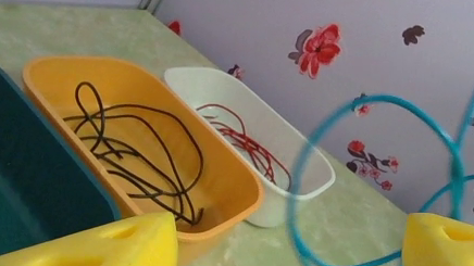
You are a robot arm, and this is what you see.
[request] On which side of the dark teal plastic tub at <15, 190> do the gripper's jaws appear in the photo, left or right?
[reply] right
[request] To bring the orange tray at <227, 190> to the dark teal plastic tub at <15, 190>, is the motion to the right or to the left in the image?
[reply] left
